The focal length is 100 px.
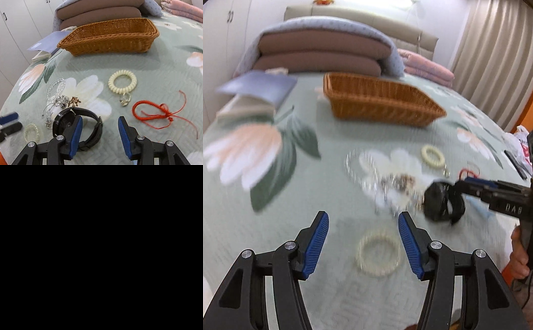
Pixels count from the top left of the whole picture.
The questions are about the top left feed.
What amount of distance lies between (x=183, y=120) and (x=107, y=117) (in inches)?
4.78

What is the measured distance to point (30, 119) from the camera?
17.7 centimetres

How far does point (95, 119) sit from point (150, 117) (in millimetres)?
77

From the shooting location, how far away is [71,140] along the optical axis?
0.07 m

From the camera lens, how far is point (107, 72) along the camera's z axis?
218 mm

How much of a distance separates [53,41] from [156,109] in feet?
1.67

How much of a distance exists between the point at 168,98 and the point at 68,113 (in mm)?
158

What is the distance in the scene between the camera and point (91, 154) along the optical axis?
0.361ft

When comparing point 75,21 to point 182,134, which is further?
point 75,21

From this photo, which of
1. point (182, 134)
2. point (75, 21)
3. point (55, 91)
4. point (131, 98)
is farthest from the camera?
point (75, 21)

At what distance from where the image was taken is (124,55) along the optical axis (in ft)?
0.81

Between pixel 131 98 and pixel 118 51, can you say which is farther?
pixel 118 51

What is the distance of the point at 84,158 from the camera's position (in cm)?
10.7

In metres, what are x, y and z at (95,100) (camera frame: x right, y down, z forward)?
(-0.011, 0.032, 0.174)

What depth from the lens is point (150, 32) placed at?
22.3 cm

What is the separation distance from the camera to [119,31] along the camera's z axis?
13.29 inches

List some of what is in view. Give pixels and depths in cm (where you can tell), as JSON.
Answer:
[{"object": "black watch", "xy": [57, 122], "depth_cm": 11.7}, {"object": "brown wicker basket", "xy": [108, 37], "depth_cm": 20.7}, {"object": "red cord bracelet", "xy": [151, 111]}, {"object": "cream spiral hair tie", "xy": [122, 81]}, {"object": "pink quilt", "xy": [184, 11]}, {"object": "purple-grey book", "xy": [48, 42], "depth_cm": 43.5}]

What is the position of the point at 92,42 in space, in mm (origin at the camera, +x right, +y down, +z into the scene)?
(-23, -98, 236)
